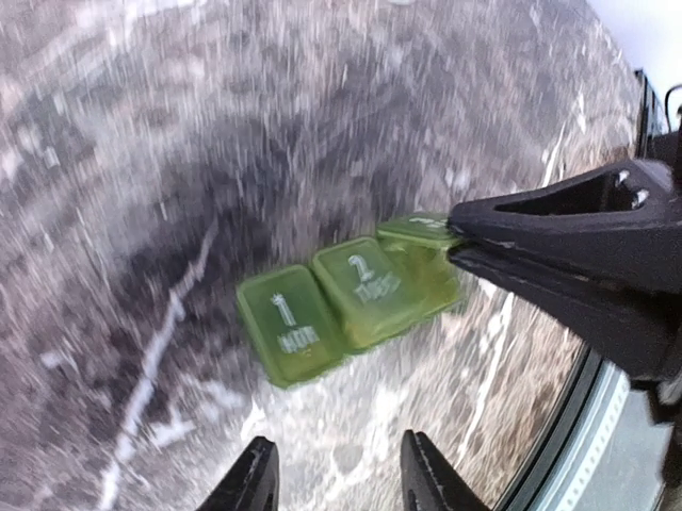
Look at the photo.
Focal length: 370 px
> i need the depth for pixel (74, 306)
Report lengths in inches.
5 in
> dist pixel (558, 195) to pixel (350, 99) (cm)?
11 cm
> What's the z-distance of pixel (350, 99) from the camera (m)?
0.17 m
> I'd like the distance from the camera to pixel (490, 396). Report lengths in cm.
19 cm
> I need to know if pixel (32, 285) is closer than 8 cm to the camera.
No
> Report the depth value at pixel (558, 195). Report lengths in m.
0.11 m
